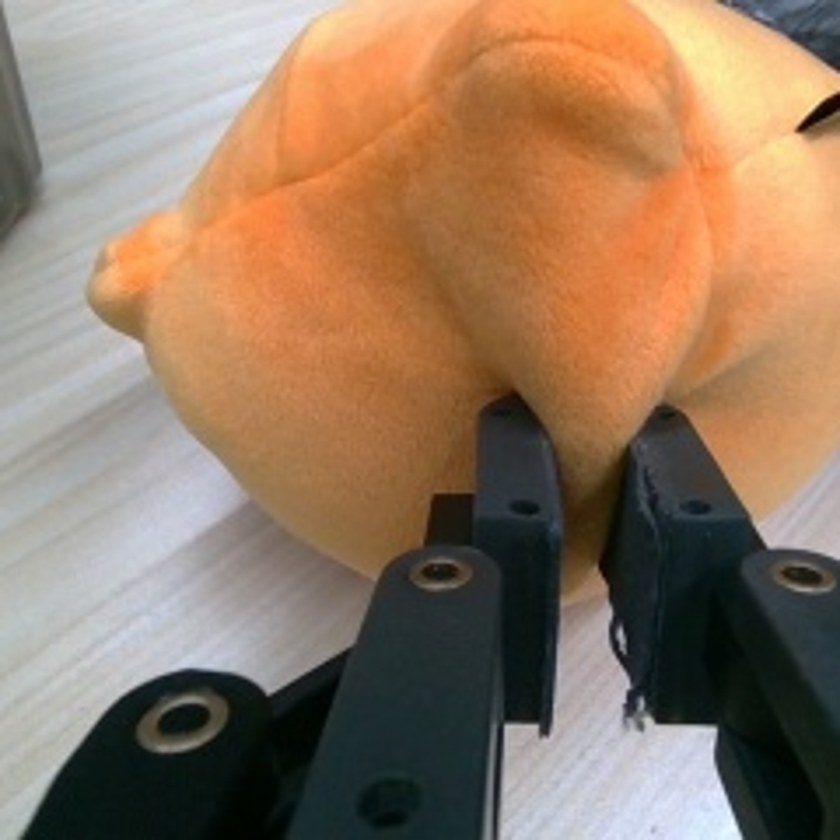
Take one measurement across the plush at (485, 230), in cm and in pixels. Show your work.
Actual size ~ 10.6 cm
Edge pixels: (289, 51), (783, 502)
Apparent size = sqrt((783 - 289)**2 + (502 - 51)**2) = 669 px
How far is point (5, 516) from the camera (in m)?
0.16
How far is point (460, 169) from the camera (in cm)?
10.5
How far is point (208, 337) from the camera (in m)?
0.11
